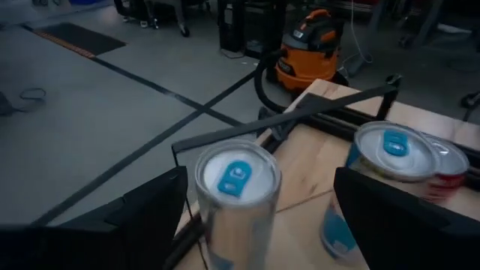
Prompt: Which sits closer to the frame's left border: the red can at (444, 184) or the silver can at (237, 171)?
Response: the silver can

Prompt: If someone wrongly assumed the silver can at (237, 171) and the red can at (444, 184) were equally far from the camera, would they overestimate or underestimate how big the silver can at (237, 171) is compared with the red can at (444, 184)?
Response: overestimate

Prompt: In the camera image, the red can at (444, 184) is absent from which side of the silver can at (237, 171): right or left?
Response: left

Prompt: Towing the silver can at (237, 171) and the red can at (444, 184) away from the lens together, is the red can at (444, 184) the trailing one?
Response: no

